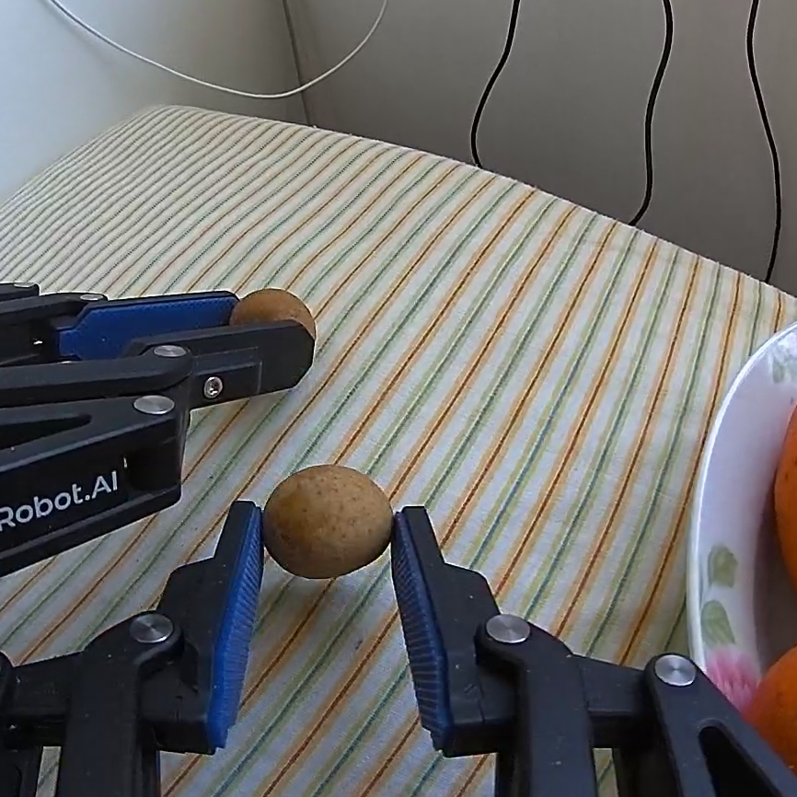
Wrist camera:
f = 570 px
> will need to grip the tan fruit seen at 329,522, how wide is it
Use inches.
1.0 inches.
> Tell me the distance from the viewpoint to the tan fruit seen at 329,522.
A. 7.3 inches
B. 4.3 inches
B. 4.3 inches
> What's the distance to the flowered plate seen at 714,498 from the camera position?
A. 8.4 inches
B. 5.8 inches
C. 3.9 inches
C. 3.9 inches
